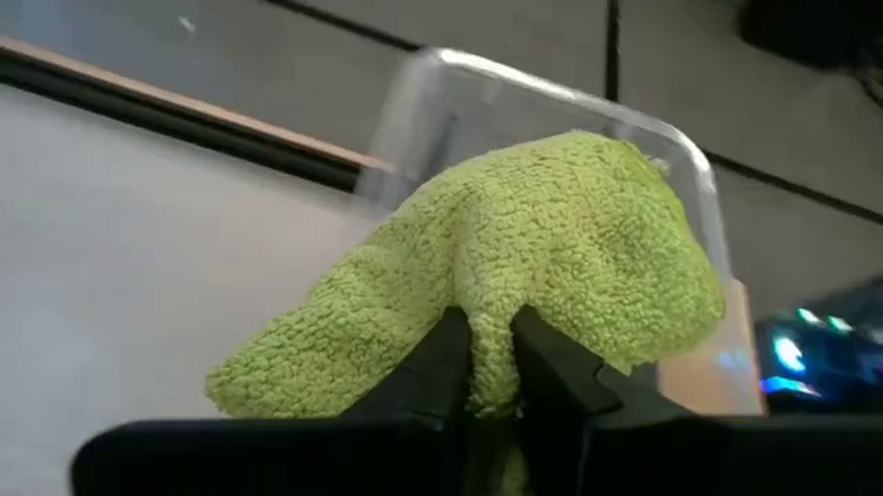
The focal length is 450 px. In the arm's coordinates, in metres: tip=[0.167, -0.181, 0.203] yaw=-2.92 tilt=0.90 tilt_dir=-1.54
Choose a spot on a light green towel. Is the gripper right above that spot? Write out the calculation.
Light green towel: at (552, 262)
Going straight down, the gripper lands at: (490, 325)
Gap right in the picture ≈ 0.013 m
Gap up in the picture ≈ 0.014 m
Picture right, in the arm's axes = (cos(yaw), sin(yaw)) = (cos(-2.92), sin(-2.92)) = (-0.976, -0.220)
Picture up, in the arm's axes = (-sin(yaw), cos(yaw)) = (0.220, -0.976)
Move = gap right × picture right + gap up × picture up = 0.013 × (-0.976, -0.220) + 0.014 × (0.220, -0.976) = (-0.010, -0.017) m
New position = tip + move = (0.167, -0.181) + (-0.010, -0.017) = (0.157, -0.198) m
Distance to move = √((-0.010)² + (-0.017)²) = 0.01972 m
Lined up (within 0.02 m)? 0.01972 < 0.02, so yes
